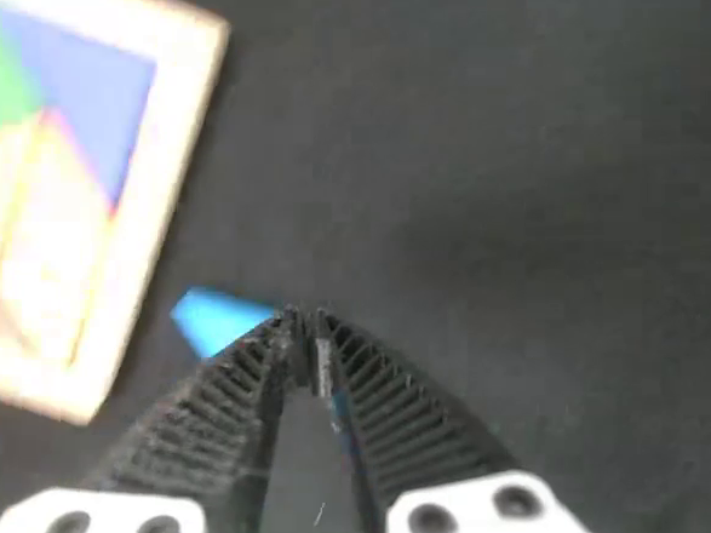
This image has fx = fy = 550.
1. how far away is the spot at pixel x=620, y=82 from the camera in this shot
Depth: 15.8cm.
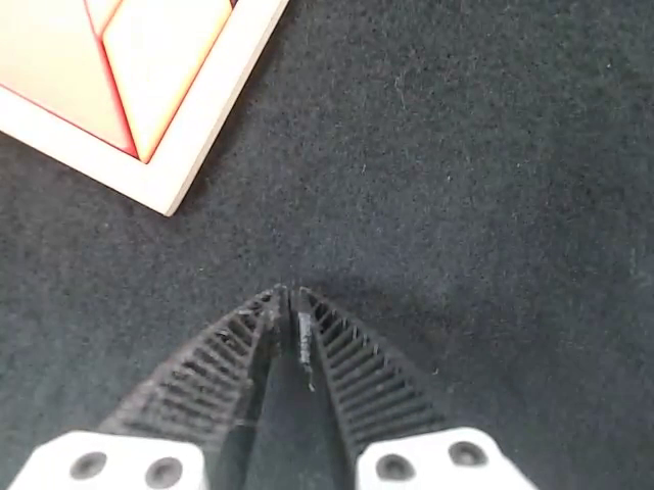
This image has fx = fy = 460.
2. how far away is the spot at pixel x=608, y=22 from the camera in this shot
Depth: 15.2cm.
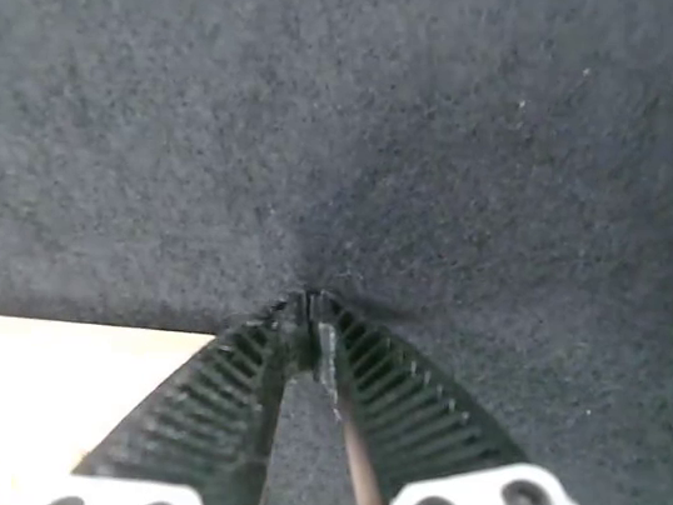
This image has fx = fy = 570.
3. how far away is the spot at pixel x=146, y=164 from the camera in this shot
Depth: 11.6cm.
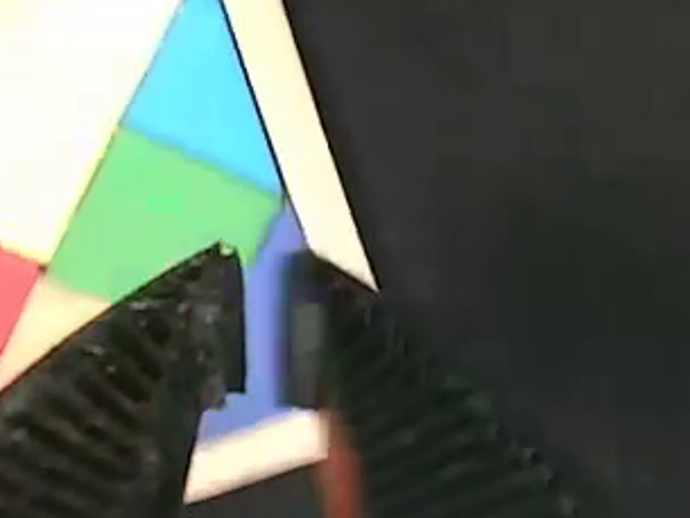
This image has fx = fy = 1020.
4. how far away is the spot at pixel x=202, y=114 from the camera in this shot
Depth: 21.3cm.
